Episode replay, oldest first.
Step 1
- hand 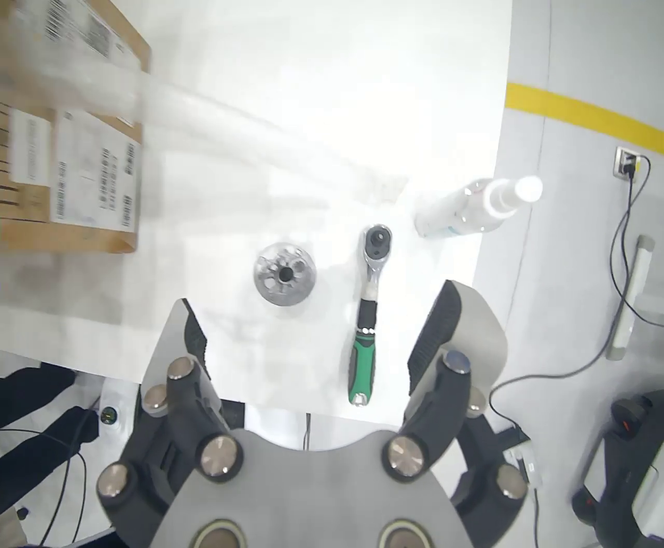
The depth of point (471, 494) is 6cm.
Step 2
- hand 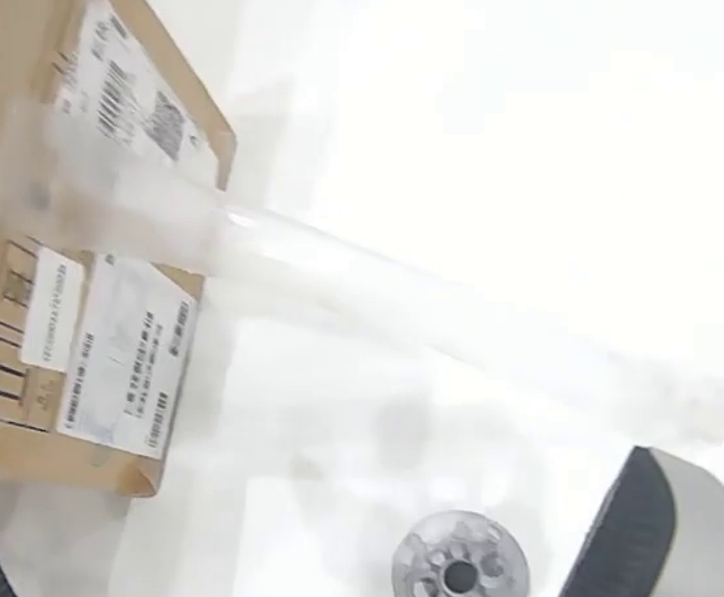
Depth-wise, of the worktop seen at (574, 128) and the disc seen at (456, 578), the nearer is the disc.
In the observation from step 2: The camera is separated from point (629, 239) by 34cm.
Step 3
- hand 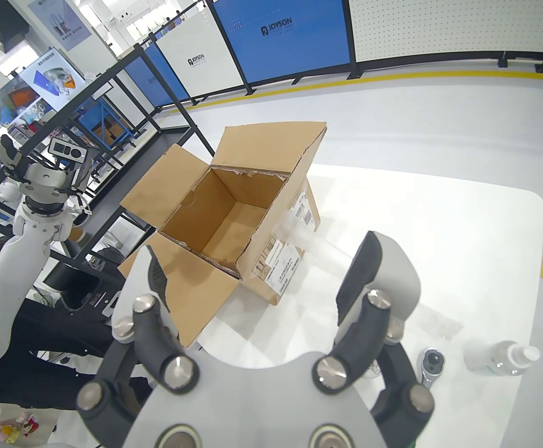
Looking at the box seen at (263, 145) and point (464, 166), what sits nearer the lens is the box seen at (263, 145).
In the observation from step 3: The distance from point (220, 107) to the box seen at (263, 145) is 300cm.
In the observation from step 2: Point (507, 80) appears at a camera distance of 39cm.
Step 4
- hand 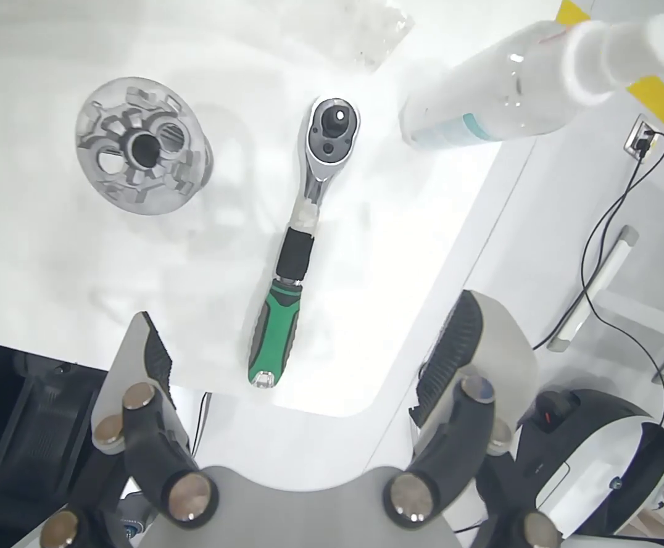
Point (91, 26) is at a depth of 15cm.
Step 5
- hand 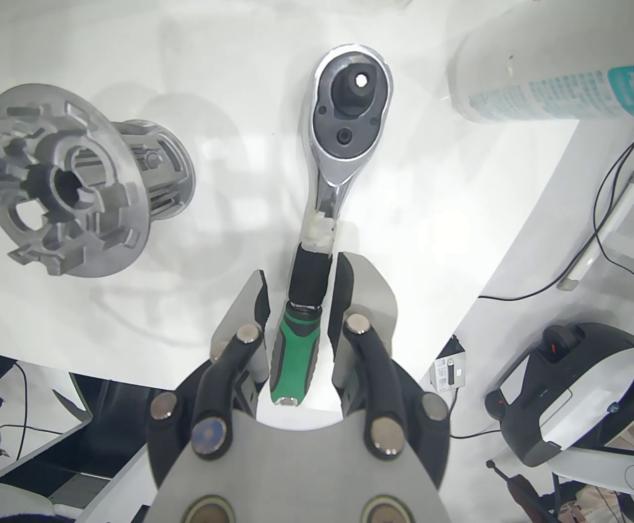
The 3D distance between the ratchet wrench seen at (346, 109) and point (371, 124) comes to 1cm.
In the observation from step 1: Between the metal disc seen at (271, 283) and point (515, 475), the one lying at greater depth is the metal disc seen at (271, 283).
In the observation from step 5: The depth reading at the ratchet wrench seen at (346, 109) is 8cm.
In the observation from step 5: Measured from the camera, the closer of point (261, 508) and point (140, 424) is point (261, 508).
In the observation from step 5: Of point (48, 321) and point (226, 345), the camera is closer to point (226, 345).
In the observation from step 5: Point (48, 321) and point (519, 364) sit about 145cm from each other.
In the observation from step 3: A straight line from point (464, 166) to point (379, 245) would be 145cm long.
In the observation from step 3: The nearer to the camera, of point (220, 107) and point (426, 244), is point (426, 244).
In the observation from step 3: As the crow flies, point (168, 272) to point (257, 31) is 279cm.
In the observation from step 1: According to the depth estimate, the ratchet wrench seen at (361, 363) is 28cm from the camera.
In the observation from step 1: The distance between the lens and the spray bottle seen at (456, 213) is 18cm.
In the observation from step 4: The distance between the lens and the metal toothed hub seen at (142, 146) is 13cm.
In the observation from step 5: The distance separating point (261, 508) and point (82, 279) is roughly 17cm.
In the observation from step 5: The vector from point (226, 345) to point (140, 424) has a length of 74cm.
